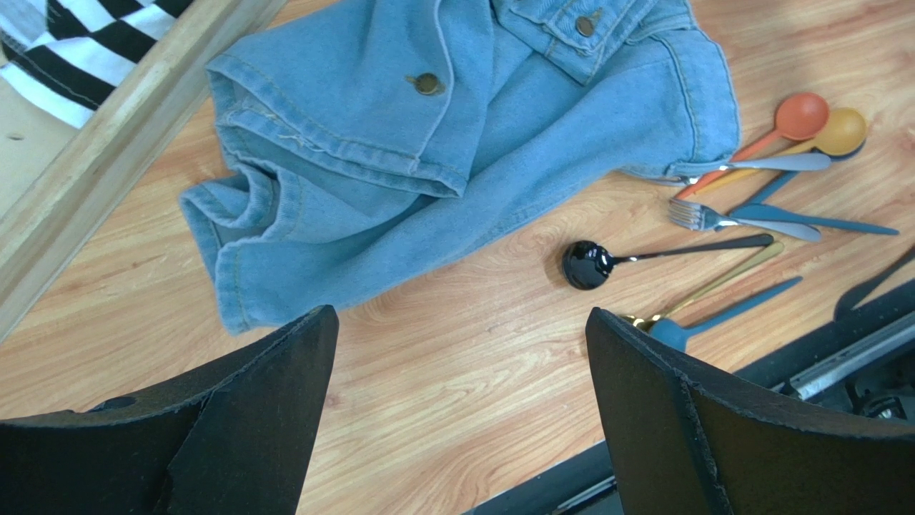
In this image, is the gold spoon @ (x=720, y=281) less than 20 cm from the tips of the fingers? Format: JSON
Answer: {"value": false}
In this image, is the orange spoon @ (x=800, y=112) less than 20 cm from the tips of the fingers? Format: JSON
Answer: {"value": false}
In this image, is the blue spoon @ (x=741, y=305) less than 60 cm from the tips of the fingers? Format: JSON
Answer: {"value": true}
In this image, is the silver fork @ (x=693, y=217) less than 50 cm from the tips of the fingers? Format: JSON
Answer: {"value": true}
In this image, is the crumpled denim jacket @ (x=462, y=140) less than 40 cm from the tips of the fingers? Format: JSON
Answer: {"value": true}
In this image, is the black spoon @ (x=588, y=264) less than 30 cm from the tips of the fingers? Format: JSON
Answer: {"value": true}
